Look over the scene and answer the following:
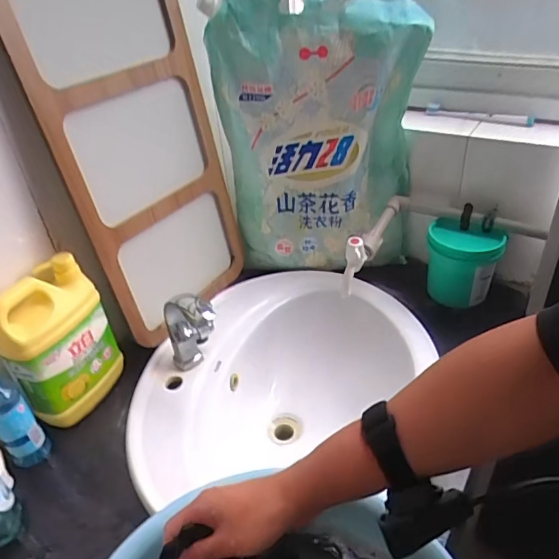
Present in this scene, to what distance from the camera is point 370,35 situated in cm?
78.5

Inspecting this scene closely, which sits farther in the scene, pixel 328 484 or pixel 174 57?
pixel 174 57

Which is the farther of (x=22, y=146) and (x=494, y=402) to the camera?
(x=22, y=146)

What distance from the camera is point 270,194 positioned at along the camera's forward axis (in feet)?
3.029

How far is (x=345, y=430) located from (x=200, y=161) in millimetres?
587

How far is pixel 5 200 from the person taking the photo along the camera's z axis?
0.639 meters

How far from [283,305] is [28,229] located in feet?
1.431

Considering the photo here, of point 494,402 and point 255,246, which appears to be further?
point 255,246

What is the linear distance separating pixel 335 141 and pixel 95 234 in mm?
431

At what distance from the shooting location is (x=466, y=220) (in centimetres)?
83.7

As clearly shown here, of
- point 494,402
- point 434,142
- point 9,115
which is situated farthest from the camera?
point 434,142

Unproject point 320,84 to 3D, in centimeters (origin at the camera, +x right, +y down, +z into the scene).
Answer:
(6.8, -32.1, 82.4)

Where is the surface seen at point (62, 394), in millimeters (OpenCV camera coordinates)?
(-299, 159, 681)

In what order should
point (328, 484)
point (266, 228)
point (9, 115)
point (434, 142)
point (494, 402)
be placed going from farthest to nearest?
point (266, 228) > point (434, 142) > point (9, 115) > point (328, 484) > point (494, 402)

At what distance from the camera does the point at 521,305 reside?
2.806 feet

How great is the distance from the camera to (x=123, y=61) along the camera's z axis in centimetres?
79.8

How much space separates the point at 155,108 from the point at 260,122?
196mm

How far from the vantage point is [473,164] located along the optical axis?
2.818 ft

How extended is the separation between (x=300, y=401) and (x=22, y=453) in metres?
0.445

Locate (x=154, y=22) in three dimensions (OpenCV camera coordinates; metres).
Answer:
(-0.181, -0.372, 0.739)

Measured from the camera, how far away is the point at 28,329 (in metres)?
0.639

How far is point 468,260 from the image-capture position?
0.793 metres

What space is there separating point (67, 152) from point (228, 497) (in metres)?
0.477
